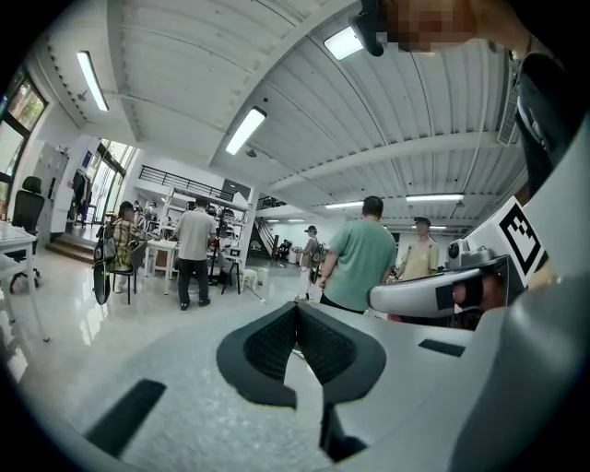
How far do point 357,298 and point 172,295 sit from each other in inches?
100.50

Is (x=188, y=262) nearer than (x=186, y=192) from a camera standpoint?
Yes

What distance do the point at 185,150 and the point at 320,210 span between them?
188.94 inches

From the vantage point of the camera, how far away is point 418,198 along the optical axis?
227.3 cm

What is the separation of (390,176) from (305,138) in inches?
76.91

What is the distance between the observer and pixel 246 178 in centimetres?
380.1

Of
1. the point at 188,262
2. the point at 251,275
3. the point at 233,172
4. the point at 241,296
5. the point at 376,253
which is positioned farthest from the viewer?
the point at 233,172

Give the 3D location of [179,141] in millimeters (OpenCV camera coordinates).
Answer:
(-2596, -2077, 2263)

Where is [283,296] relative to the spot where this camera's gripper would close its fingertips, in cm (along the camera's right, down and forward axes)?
(-24.5, 134.6, 279.8)

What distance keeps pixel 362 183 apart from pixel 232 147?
294.3 centimetres

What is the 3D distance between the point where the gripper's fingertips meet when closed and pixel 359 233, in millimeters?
1103

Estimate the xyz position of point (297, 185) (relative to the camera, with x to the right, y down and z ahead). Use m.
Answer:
(0.092, -1.421, 4.035)

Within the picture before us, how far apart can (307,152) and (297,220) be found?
3634mm

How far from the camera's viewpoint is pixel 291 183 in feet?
11.698

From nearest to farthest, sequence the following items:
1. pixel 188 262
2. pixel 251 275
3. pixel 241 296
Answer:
pixel 188 262 → pixel 241 296 → pixel 251 275

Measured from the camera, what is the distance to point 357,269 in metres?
1.051

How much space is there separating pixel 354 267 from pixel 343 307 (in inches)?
14.51

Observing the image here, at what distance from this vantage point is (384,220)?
5169 millimetres

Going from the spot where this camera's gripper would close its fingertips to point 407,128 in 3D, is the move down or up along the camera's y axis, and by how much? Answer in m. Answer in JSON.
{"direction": "up", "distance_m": 1.497}

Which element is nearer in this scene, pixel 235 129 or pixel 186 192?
pixel 235 129

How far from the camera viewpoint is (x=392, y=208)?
405.7 cm

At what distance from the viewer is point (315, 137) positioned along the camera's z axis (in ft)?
6.647

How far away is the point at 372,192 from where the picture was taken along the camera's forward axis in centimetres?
338.0

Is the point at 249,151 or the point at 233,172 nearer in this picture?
the point at 249,151

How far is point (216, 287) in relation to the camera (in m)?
2.561

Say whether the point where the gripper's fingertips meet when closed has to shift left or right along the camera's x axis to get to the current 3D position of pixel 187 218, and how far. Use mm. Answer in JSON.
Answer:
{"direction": "left", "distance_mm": 1359}

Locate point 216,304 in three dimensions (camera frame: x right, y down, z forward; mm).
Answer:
(-1231, 1132, 1889)
